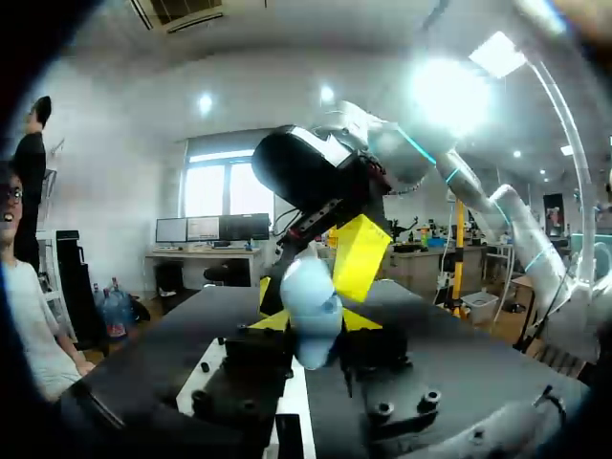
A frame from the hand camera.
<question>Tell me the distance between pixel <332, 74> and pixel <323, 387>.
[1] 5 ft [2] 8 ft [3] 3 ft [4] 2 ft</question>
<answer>[2]</answer>
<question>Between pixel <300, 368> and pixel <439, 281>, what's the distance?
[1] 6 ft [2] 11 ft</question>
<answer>[1]</answer>
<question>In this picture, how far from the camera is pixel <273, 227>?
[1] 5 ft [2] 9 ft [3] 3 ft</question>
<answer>[2]</answer>
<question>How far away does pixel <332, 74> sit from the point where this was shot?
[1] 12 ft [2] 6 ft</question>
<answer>[2]</answer>
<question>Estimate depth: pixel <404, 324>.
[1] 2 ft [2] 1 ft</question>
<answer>[2]</answer>
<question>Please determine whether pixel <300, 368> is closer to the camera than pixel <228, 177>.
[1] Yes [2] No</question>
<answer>[1]</answer>
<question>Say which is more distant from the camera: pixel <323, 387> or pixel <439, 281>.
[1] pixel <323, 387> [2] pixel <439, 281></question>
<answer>[2]</answer>
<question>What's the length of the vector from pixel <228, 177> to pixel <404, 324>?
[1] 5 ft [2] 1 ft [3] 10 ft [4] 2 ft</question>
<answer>[3]</answer>
